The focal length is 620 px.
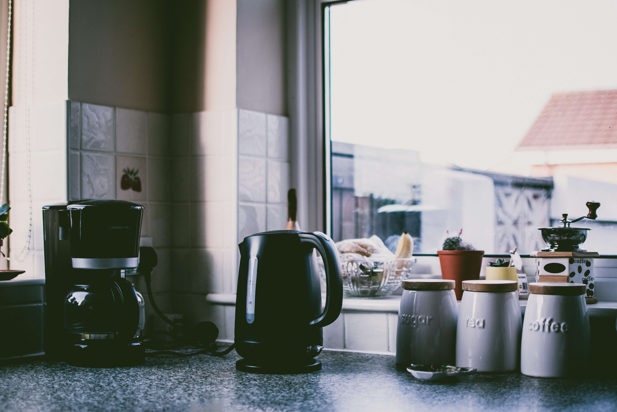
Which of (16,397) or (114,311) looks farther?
(114,311)

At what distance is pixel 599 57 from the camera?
150cm

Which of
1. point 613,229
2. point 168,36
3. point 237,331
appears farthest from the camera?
point 168,36

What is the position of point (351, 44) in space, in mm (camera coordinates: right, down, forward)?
(126, -469, 1805)

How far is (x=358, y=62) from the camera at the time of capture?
180cm

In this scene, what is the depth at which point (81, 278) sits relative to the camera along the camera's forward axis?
52.6 inches

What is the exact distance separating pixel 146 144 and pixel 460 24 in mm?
902

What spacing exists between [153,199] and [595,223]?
1132 mm

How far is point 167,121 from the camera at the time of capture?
1.74 m

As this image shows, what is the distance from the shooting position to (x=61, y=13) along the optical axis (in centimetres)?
149

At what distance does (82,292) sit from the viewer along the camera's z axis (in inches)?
51.1

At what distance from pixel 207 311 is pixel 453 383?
0.76 m

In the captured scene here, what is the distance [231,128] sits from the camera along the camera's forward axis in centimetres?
163

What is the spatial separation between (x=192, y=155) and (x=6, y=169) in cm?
47

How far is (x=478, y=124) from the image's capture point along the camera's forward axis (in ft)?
5.35

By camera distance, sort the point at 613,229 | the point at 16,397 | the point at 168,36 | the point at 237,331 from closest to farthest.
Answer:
the point at 16,397
the point at 237,331
the point at 613,229
the point at 168,36

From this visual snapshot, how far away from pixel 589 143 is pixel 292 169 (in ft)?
2.58

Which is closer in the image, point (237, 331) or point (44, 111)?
point (237, 331)

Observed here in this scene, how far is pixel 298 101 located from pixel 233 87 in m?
0.22

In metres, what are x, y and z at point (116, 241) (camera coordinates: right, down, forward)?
(-0.40, 0.07, 1.30)

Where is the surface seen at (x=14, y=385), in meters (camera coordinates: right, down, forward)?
(-0.54, 0.33, 1.14)

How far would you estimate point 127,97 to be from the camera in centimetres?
163

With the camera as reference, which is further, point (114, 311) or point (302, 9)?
point (302, 9)
